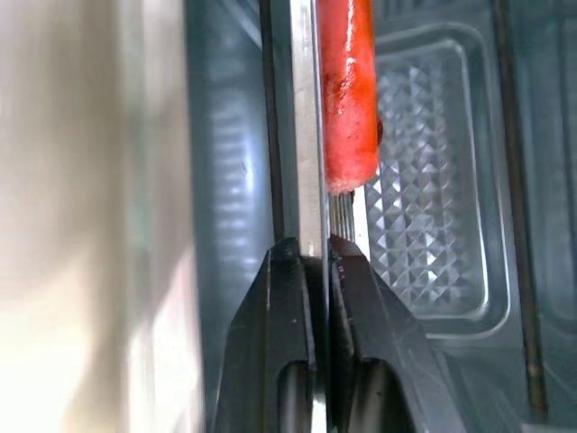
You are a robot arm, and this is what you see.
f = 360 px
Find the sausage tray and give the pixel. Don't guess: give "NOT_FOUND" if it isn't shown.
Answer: 428,180
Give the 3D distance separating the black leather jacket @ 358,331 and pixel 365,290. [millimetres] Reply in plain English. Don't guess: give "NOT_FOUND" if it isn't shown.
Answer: NOT_FOUND
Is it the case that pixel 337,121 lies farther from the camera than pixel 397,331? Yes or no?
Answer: Yes.
